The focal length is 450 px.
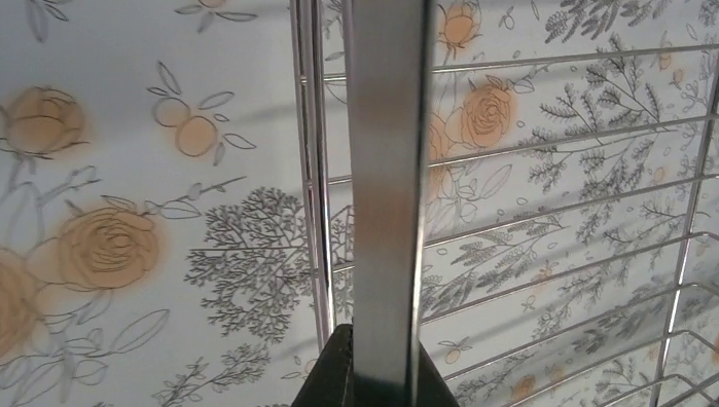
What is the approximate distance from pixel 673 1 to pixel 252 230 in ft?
0.756

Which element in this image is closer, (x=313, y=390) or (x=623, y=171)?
(x=313, y=390)

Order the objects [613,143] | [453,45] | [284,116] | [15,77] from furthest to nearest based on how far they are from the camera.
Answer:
1. [613,143]
2. [453,45]
3. [284,116]
4. [15,77]

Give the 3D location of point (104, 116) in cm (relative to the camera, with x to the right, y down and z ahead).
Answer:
(-7.2, -2.4, 12.4)

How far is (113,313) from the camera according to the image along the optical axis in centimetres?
14.2

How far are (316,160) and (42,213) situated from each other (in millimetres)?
82

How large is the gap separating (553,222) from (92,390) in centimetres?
20.5

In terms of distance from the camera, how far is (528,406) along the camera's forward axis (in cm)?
25.9

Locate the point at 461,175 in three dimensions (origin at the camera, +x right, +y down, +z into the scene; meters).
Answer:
(0.043, -0.012, 0.187)

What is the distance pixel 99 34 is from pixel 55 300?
0.257 ft

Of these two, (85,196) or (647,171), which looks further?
(647,171)

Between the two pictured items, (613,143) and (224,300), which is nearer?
(224,300)

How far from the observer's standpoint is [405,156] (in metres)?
0.050

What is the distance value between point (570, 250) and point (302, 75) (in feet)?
0.564

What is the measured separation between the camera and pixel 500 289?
0.718 feet

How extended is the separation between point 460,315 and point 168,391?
0.416 feet

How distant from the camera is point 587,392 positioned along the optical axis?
0.285m

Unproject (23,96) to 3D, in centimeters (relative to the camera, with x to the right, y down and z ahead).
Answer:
(-8.8, -2.8, 11.5)

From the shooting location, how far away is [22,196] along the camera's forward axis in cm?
12.2

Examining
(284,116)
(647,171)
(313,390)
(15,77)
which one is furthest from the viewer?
(647,171)

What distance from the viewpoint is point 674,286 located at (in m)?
0.297

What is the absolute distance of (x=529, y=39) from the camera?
18.1 centimetres

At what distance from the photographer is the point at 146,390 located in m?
0.154
